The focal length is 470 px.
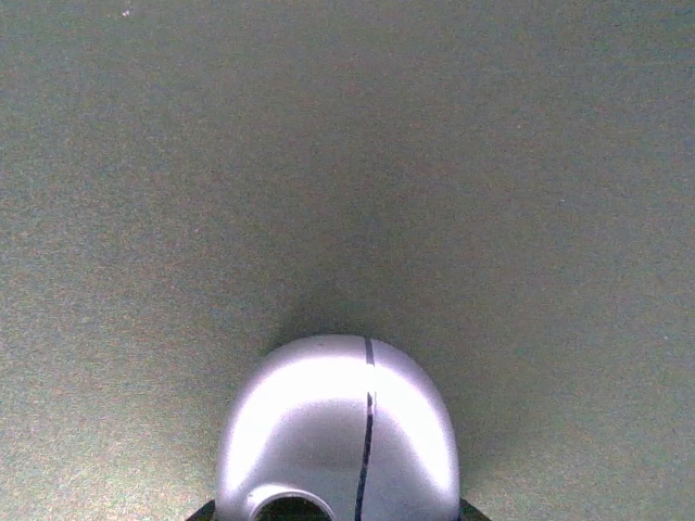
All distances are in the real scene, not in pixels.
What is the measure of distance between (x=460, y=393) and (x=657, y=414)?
0.050 metres

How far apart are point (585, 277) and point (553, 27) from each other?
58mm

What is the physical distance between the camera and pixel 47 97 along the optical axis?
100 mm

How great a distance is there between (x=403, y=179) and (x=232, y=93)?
0.043 meters

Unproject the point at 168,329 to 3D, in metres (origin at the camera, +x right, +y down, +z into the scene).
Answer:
(-0.041, 0.016, 0.106)

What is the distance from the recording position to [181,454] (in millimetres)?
108

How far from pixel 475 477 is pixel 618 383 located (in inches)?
1.63

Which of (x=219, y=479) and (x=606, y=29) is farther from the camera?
(x=606, y=29)

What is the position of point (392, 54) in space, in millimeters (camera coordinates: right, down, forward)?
(10, -46, 107)

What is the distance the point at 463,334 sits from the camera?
11.2 centimetres

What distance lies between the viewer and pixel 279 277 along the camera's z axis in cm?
10.7

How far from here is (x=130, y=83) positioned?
10.2 centimetres

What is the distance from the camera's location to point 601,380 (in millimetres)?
116

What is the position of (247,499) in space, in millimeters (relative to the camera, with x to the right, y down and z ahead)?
(-18, 43, 84)

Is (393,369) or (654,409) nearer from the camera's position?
(393,369)

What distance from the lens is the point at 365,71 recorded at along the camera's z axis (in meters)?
0.106

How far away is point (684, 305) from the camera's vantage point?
0.116 meters

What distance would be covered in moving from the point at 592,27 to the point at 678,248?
5.6cm

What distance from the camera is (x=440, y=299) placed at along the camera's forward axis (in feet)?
0.364

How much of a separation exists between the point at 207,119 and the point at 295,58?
2.4 cm
